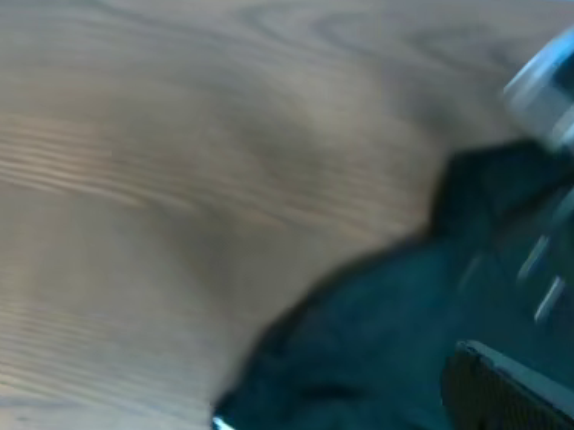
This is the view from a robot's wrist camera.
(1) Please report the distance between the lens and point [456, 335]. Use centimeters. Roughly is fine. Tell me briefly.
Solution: The estimated depth of point [456, 335] from the camera is 46 cm.
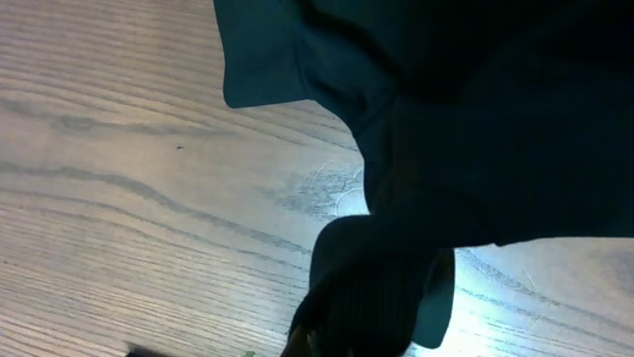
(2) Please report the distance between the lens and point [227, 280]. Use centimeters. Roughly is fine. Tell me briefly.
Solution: The estimated depth of point [227, 280] from the camera is 31 cm.
